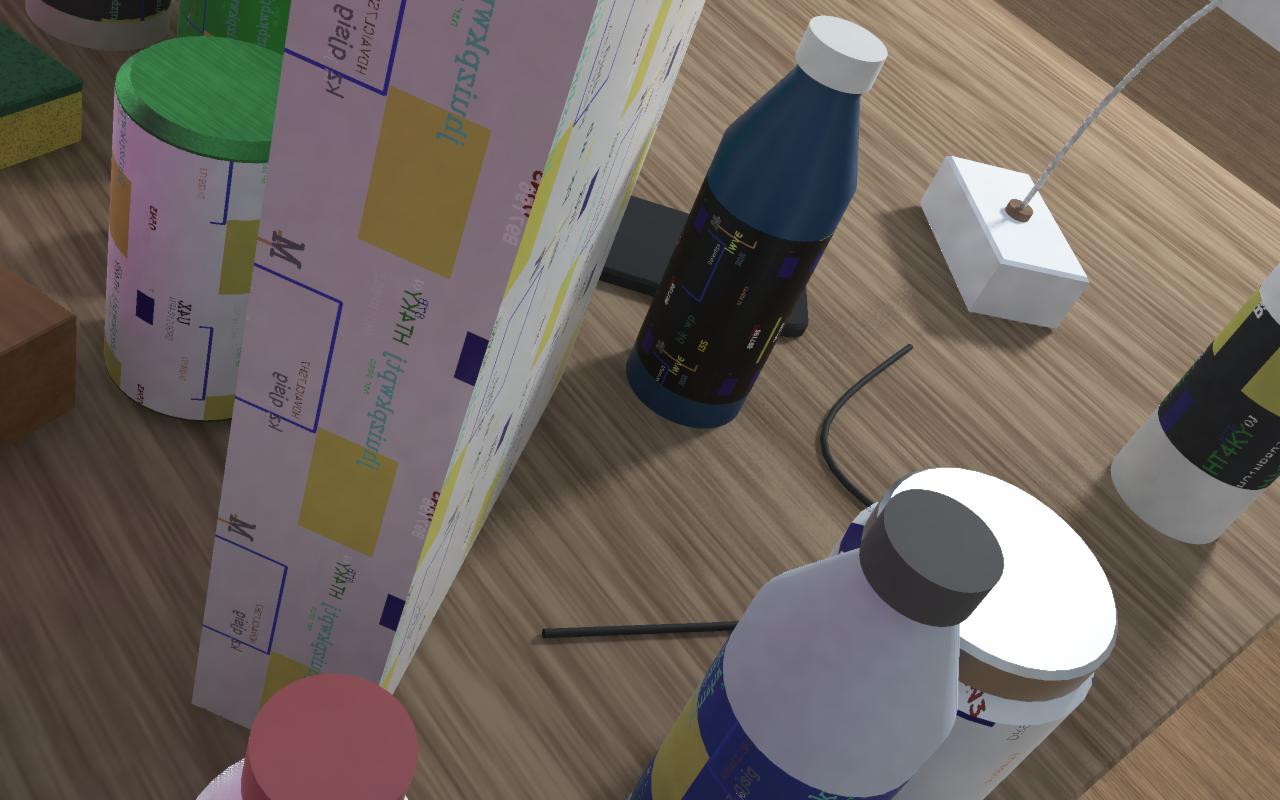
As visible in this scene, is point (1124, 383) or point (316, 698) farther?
point (1124, 383)

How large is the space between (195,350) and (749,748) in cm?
23.3

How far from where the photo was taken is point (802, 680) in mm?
289

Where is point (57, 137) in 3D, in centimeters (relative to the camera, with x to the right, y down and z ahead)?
(-24.6, -11.1, 51.7)

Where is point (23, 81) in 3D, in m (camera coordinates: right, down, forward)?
(-0.250, -0.129, 0.497)

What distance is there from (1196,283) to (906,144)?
204 mm

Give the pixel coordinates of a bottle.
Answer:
[756, 231]

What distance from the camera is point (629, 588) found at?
452 millimetres

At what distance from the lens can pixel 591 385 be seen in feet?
1.72

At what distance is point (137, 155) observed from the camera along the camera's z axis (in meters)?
0.37

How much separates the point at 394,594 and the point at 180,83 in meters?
0.18

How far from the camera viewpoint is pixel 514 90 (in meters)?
0.21

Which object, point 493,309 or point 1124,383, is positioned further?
point 1124,383

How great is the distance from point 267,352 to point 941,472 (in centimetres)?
21.6

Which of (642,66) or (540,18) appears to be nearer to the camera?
(540,18)

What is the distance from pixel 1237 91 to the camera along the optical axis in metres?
3.16

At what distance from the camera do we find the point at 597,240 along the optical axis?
0.40 m

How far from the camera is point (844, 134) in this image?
17.48 inches
